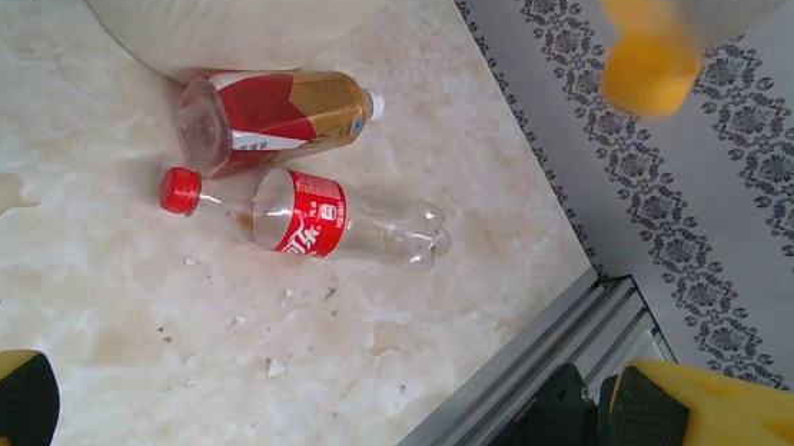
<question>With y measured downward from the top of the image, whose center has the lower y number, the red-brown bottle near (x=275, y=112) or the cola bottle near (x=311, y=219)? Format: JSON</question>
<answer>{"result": "the red-brown bottle"}</answer>
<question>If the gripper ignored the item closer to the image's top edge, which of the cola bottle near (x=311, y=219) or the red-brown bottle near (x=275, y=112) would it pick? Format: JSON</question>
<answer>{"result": "the cola bottle"}</answer>
